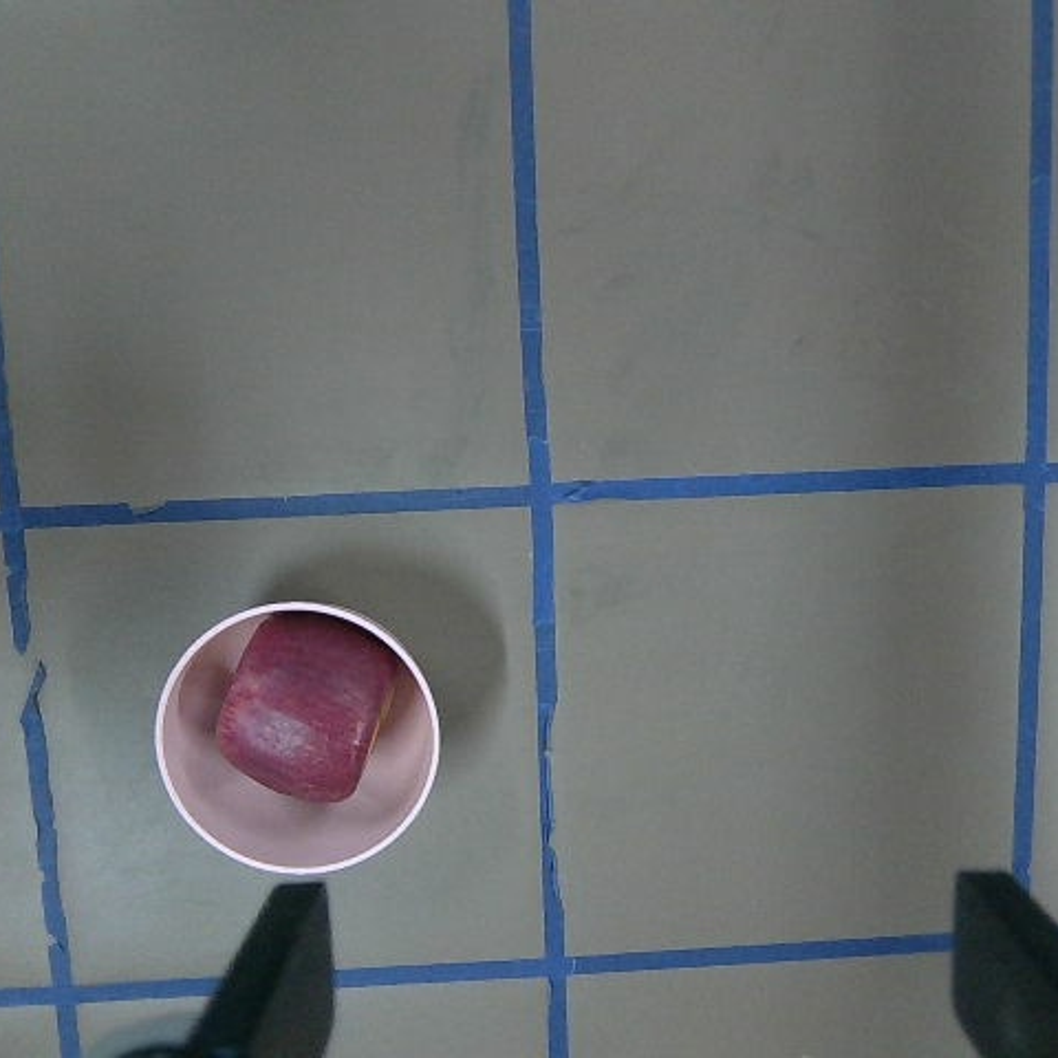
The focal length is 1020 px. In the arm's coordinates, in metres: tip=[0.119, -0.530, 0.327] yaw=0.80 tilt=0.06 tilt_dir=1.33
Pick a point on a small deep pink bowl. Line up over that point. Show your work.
Small deep pink bowl: pixel (274, 832)
Spot straight below the gripper: (558, 604)
Error right in the image ≈ -0.129 m
Error up in the image ≈ -0.095 m
Image right, in the arm's axes = (cos(yaw), sin(yaw)) = (cos(0.80), sin(0.80)) = (0.697, 0.717)
Image up, in the arm's axes = (-sin(yaw), cos(yaw)) = (-0.717, 0.697)
Move = error right · image right + error up · image up = -0.129 · (0.697, 0.717) + (-0.095) · (-0.717, 0.697) = (-0.022, -0.159) m
Goal = tip + move = (0.119, -0.530) + (-0.022, -0.159) = (0.097, -0.689) m
Distance to move = √((-0.022)² + (-0.159)²) = 0.161 m
Lined up before the move (within 0.02 m)? 0.161 ≥ 0.02, so no
